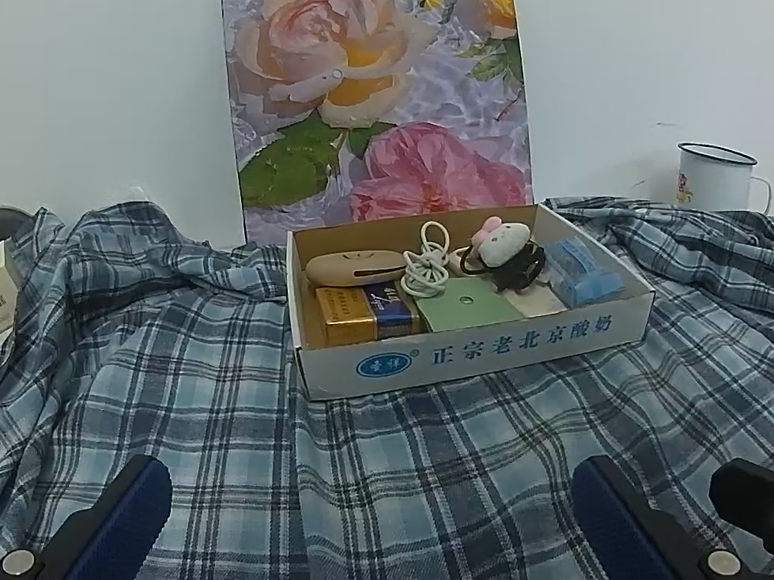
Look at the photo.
Which is nearer the right edge of the frame, the white mug or the plush toy? -> the white mug
After exchanging the two side halves of this picture, would the left half contain the white mug? -> yes
